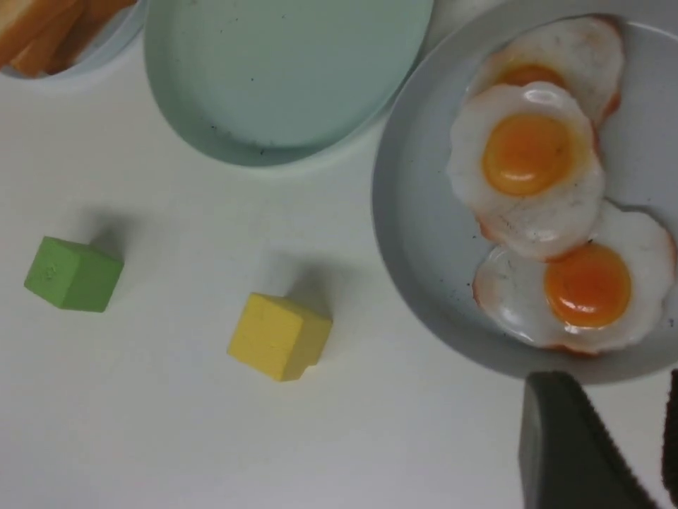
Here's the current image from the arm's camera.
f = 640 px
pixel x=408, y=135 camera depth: 334mm
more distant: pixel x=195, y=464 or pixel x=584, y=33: pixel x=195, y=464
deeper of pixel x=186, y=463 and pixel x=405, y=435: pixel x=186, y=463
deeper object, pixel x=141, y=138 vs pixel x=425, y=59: pixel x=141, y=138
